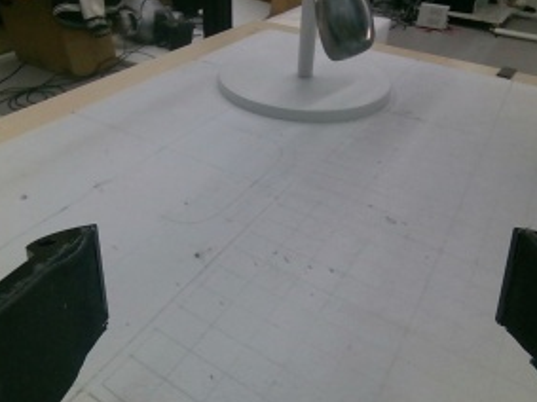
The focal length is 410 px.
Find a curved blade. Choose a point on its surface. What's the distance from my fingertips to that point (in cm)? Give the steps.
Where the fingertips would meet: at (295, 247), depth: about 11.4 cm
Curved blade: at (344, 21), depth: about 38.7 cm
Forward = object depth - fingertip depth = 38.7 - 11.4 = 27.3 cm
Right of the fingertips: about 7.0 cm
Down from the fingertips: about -19.4 cm
Distance = sqrt(forward^2 + right^2 + down^2) = sqrt(27.3^2 + 7.0^2 + (-19.4)^2) = 34.2 cm
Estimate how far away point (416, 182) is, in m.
0.350
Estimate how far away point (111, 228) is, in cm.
29.5
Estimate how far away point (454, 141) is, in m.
0.409
